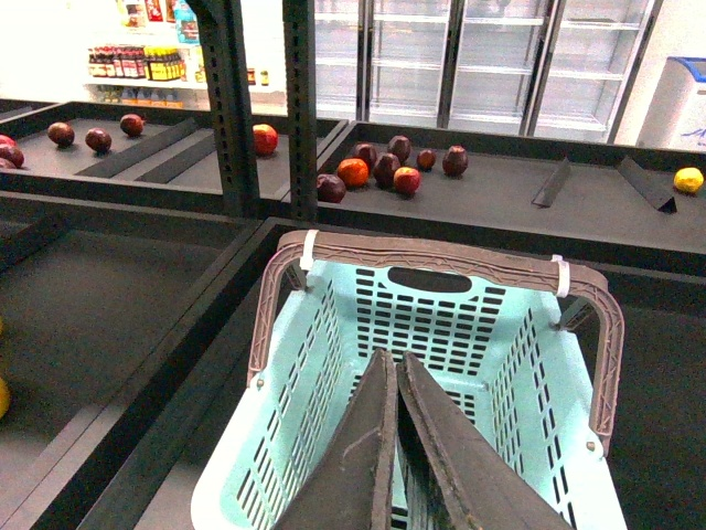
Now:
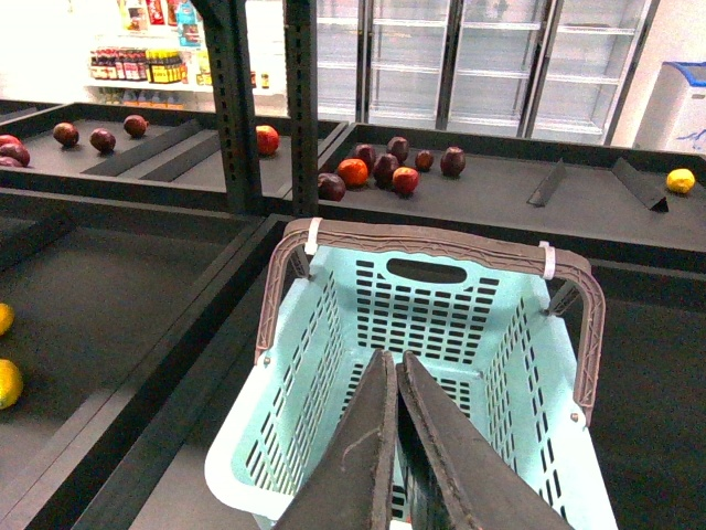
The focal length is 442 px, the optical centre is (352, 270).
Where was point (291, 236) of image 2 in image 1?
[286, 250]
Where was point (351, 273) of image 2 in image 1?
[350, 281]
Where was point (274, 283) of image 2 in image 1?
[267, 300]
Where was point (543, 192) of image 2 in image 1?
[548, 192]
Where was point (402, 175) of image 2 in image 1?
[403, 175]
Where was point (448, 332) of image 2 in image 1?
[452, 343]
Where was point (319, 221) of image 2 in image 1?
[315, 233]
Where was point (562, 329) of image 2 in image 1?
[574, 346]
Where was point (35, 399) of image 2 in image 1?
[22, 415]
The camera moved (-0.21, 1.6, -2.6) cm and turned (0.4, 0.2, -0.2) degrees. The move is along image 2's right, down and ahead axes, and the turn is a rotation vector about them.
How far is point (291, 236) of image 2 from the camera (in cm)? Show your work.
Same point in image 1: (286, 250)
Lens distortion: small
Corrected for the turn = (286, 250) rotated by (-0.4, -0.2, 0.2) degrees = (285, 253)
Shift in y = 253 − 236 = 17 px
Pixels from centre = 253 − 270 = -17 px
Depth = (focal length × move down − pixels from centre × move ahead) / shift = (442 × 1.6 − (-17) × (-2.6)) / 17 = (707.2 − 44.2) / 17 = 663 / 17 = 39.0 cm
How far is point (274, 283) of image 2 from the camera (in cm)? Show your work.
Same point in image 1: (267, 300)
Lens distortion: small
Corrected for the turn = (267, 300) rotated by (-0.4, -0.2, 0.2) degrees = (265, 303)
Shift in y = 303 − 283 = 20 px
Pixels from centre = 303 − 270 = 33 px
Depth = (focal length × move down − pixels from centre × move ahead) / shift = (442 × 1.6 − 33 × (-2.6)) / 20 = (707.2 − (-85.8)) / 20 = 793 / 20 = 39.6 cm
